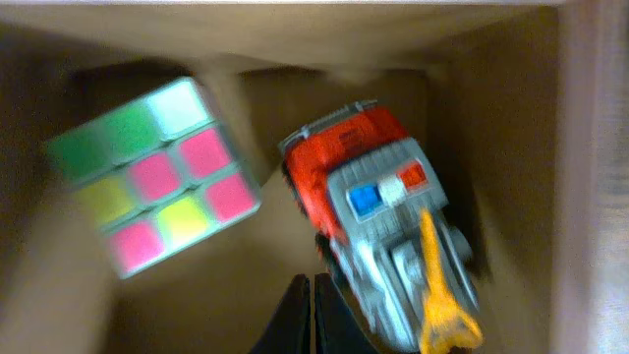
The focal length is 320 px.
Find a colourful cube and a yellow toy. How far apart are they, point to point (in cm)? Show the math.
Colourful cube: pixel (153, 177), depth ≈ 11.6 cm
Yellow toy: pixel (450, 329), depth ≈ 11.4 cm
Gap in the image plane ≈ 12.1 cm
Depth gap = 11.6 − 11.4 = 0.2 cm
Total distance = √(gap in the image plane² + depth gap²) = √(12.1² + 0.2²) = 12.1 cm
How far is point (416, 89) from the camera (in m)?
0.187
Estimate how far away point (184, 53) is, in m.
0.126
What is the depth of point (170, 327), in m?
0.181
